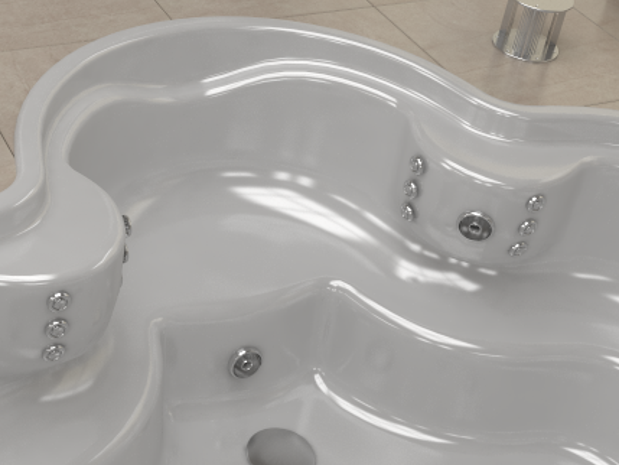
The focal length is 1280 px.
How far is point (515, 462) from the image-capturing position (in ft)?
9.21

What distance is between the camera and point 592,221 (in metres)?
2.80

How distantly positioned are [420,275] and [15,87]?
96 cm

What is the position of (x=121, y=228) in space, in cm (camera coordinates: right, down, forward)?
(-33, -1, 225)

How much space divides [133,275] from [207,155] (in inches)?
14.4

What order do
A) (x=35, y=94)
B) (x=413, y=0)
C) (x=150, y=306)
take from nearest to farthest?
1. (x=35, y=94)
2. (x=150, y=306)
3. (x=413, y=0)

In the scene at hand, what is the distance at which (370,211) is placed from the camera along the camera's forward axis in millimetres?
2903

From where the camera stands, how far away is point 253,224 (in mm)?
2895

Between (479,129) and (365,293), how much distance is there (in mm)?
423

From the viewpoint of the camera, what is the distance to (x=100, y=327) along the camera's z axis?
2.27m

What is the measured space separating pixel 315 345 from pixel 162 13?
0.81 m

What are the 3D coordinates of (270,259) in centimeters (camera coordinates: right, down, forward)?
(-9, 6, 281)

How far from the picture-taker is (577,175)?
2.68 m

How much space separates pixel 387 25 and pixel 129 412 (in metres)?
1.10

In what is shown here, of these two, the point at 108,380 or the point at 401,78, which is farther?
the point at 401,78

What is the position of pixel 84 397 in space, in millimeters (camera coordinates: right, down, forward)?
(-417, 306, 2372)

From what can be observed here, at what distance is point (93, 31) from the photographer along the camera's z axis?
2.68 m

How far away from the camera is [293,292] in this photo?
274cm

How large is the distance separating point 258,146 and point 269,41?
0.25m

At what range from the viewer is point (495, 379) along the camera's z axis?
2.74m

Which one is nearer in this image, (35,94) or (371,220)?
(35,94)

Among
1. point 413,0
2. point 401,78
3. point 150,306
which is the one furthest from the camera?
point 413,0
